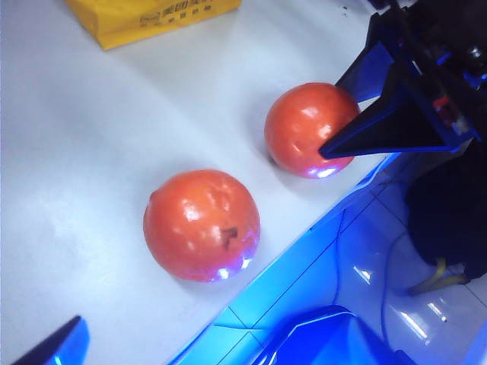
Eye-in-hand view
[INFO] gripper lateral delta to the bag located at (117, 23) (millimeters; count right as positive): -106
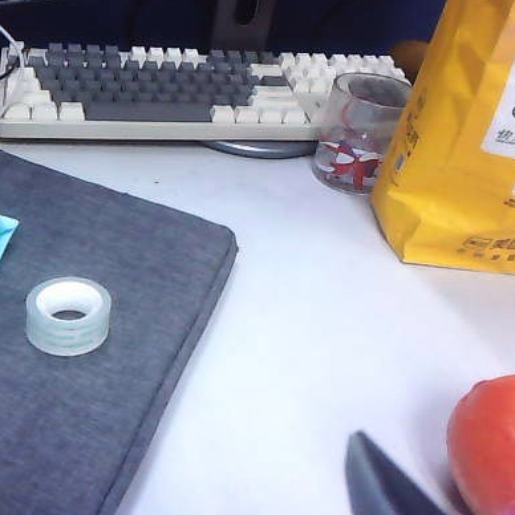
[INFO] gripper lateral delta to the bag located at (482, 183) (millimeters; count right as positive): 219
